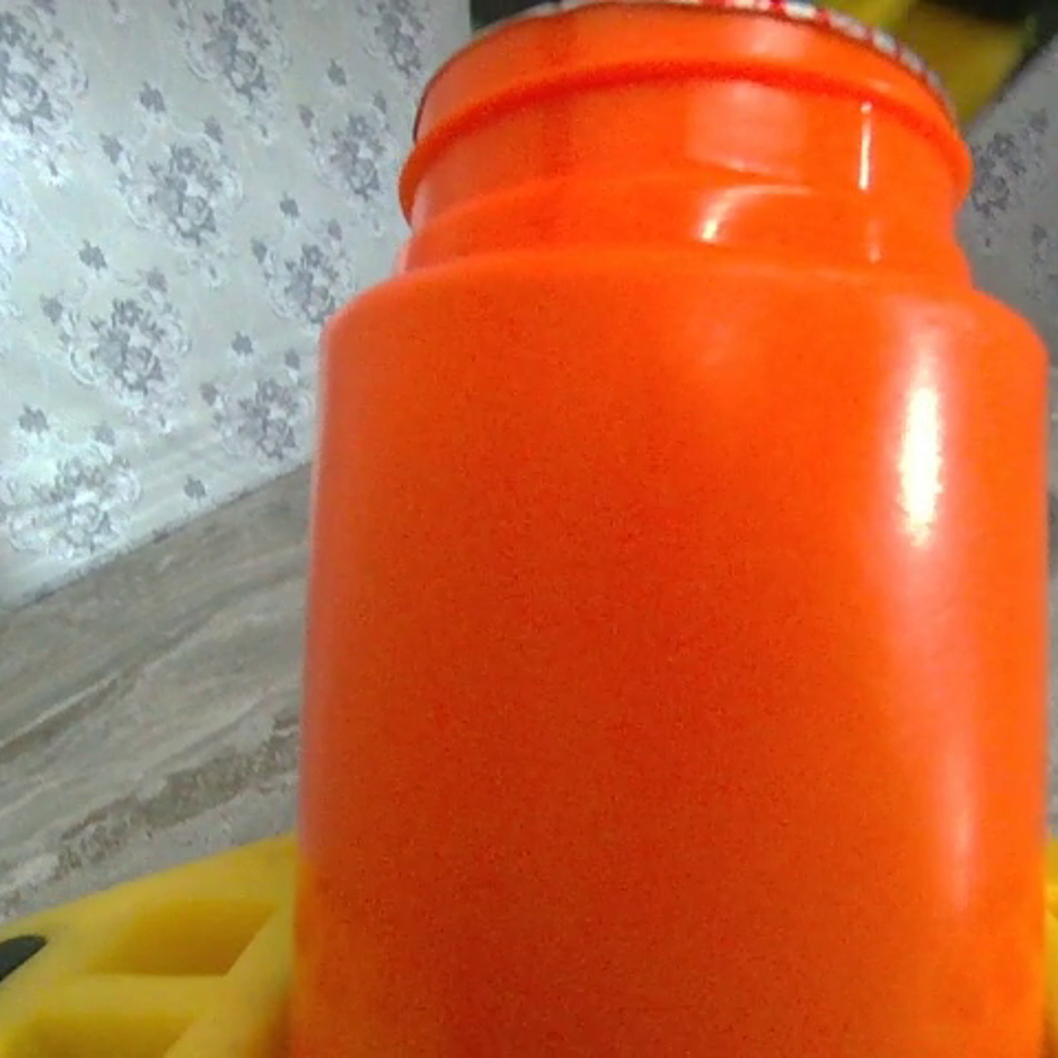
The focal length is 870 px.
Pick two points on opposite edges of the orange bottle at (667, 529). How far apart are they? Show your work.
Actual span ≈ 4.9 cm
Edges: (314, 526), (1046, 534)
Span in the image = √((1046 − 314)² + (534 − 526)²) = 732 px
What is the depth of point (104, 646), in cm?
37.6
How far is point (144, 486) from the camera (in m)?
0.47
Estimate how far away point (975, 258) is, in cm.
54.5
